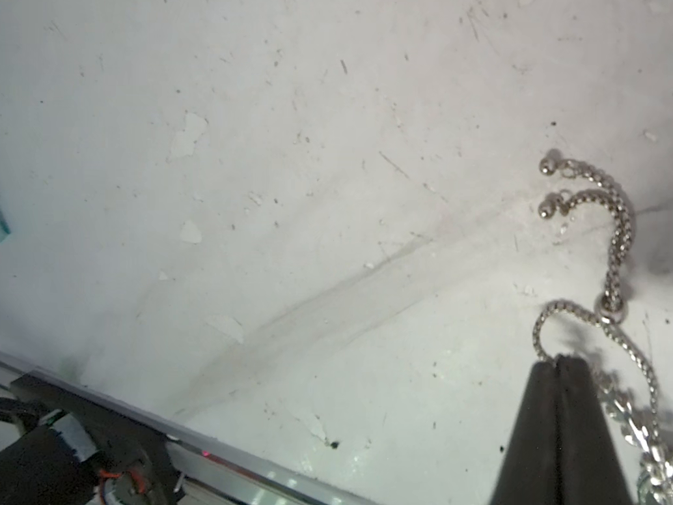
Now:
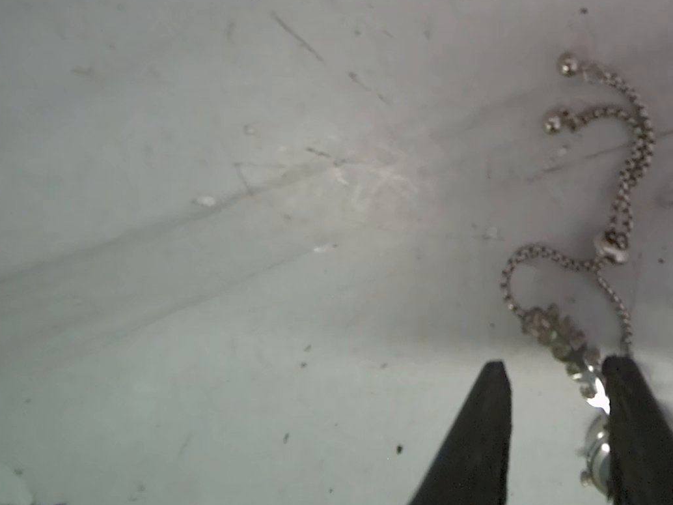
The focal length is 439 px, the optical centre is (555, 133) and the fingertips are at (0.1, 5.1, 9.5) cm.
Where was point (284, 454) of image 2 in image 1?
[436, 436]
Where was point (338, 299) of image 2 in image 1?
[445, 332]
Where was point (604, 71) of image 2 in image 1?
[576, 167]
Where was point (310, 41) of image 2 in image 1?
[400, 166]
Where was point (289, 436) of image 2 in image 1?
[436, 424]
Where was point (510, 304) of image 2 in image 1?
[538, 349]
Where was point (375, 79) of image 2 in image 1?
[437, 186]
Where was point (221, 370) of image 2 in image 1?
[394, 372]
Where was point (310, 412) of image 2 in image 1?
[444, 410]
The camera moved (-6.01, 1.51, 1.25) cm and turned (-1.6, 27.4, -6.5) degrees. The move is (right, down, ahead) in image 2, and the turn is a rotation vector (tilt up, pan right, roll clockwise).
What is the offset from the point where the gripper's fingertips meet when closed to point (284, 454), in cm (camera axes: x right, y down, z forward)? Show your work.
Same point in image 1: (436, 436)
Lens distortion: small
Without the rotation = (436, 436) rotated by (1.6, -27.4, 6.5) degrees = (108, 481)
Disparity in x = 108 - 284 = -176 px
Pixels from centre = 108 - 555 = -447 px
Depth = (focal length * move right - pixels from centre * move ahead) / disparity = (439 * (-6.01) - (-447) * 1.25) / (-176) = (-2638.39 - (-558.75)) / (-176) = -2079.64 / (-176) = 11.8 cm
Right of the camera ~ -7.3 cm
Down from the camera ~ 8.1 cm
From the fingertips = (right, down, depth) - fingertips = (-7.3, 8.1, 11.8) - (0.1, 5.1, 9.5) = (-7.4, 3.0, 2.3) cm
Is that point where the fingertips would close? no
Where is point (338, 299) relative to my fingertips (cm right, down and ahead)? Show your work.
Same point in image 1: (445, 332)
Lens distortion: small
Without the rotation = (445, 332) rotated by (1.6, -27.4, 6.5) degrees = (140, 344)
Disparity in x = 140 - 338 = -198 px
Pixels from centre = 140 - 555 = -415 px
Depth = (focal length * move right - pixels from centre * move ahead) / disparity = (439 * (-6.01) - (-415) * 1.25) / (-198) = (-2638.39 - (-518.75)) / (-198) = -2119.64 / (-198) = 10.7 cm
Right of the camera ~ -5.3 cm
Down from the camera ~ 3.8 cm
From the fingertips = (right, down, depth) - fingertips = (-5.3, 3.8, 10.7) - (0.1, 5.1, 9.5) = (-5.4, -1.3, 1.2) cm
Is that point where the fingertips would close? no
